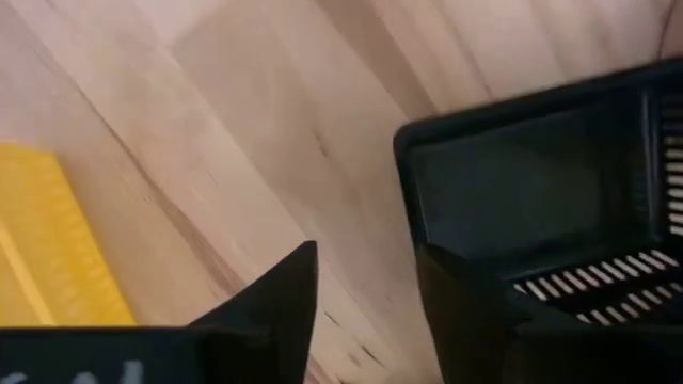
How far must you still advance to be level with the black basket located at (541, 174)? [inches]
3.2 inches
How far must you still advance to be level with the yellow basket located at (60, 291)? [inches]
0.9 inches
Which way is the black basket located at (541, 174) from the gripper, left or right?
right
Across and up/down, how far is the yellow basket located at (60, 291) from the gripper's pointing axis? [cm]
left: 12.8 centimetres; down: 3.3 centimetres
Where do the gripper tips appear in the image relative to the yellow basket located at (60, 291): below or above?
above
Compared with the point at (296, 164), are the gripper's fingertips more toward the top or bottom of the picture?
bottom
